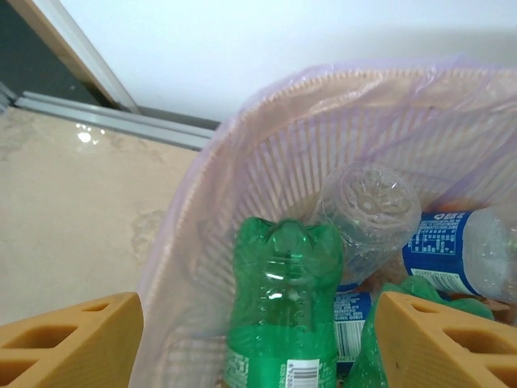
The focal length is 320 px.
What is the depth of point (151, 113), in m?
0.719
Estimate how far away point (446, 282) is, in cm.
20.6
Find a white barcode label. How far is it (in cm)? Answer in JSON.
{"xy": [302, 371], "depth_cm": 14.8}
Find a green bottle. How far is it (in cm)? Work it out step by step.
Pixel: (287, 262)
Opposite edges: (234, 301), (333, 307)
Size in pixels = sqrt((333 - 234)^2 + (307 - 301)^2) = 99 px
True size: about 5.2 cm
Distance = focal length * true size / size in pixels = 320 * 5.2 / 99 = 16.8 cm
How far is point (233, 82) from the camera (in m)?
0.515
